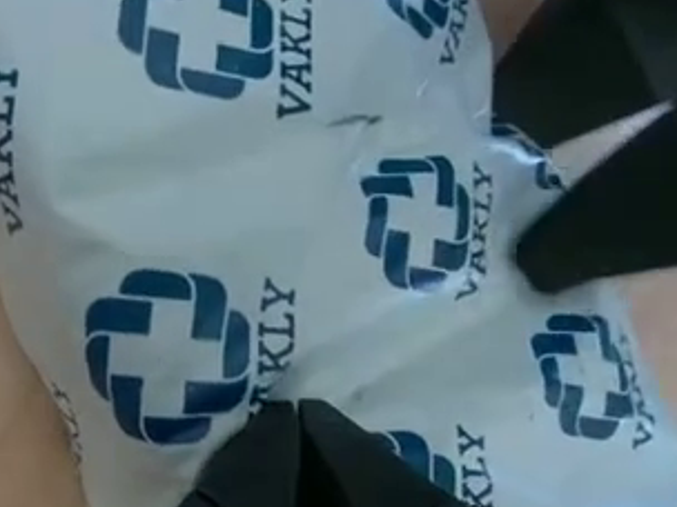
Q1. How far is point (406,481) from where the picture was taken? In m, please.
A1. About 0.076 metres from the camera.

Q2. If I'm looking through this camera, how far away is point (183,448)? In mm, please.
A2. It's roughly 100 millimetres from the lens.

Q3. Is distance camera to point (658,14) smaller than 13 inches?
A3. yep

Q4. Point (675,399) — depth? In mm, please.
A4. Depth: 188 millimetres.

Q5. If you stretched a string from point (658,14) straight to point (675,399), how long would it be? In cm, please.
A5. 9.1 centimetres or so.

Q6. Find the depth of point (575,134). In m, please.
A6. 0.194 metres.

